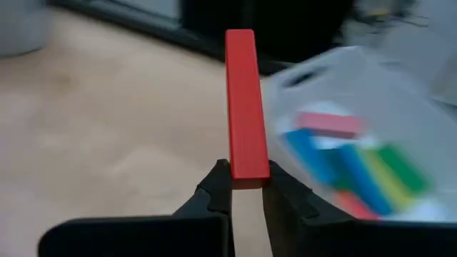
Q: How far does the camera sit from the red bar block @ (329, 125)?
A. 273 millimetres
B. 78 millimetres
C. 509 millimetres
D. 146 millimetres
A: A
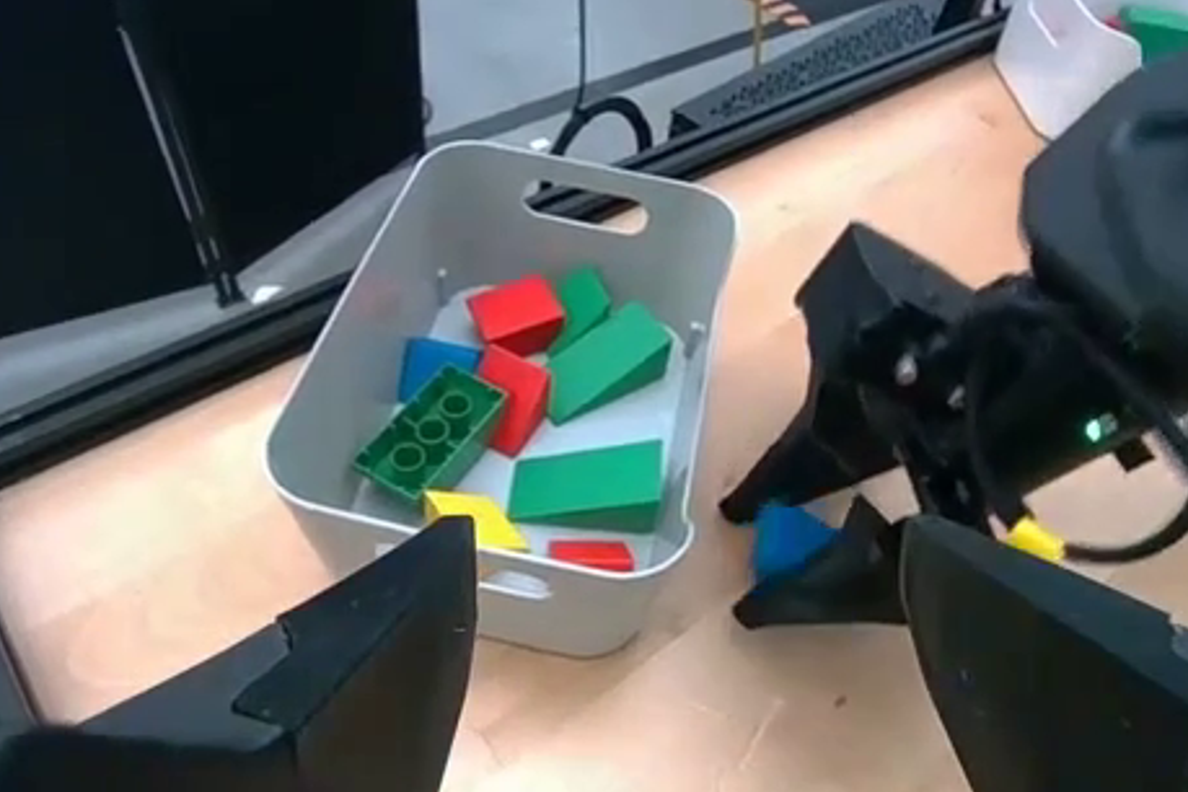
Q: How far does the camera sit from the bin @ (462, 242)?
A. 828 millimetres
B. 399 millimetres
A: B
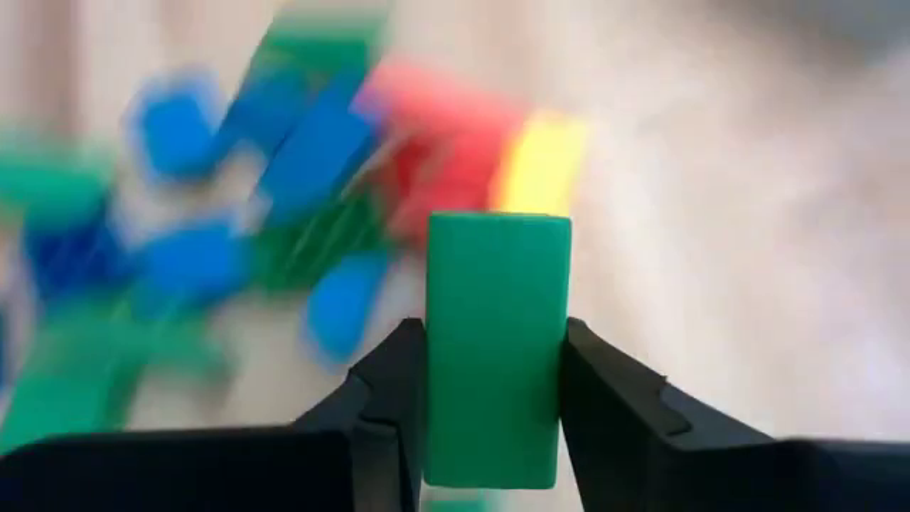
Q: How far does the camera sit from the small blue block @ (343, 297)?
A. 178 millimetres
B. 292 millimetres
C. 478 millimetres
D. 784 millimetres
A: A
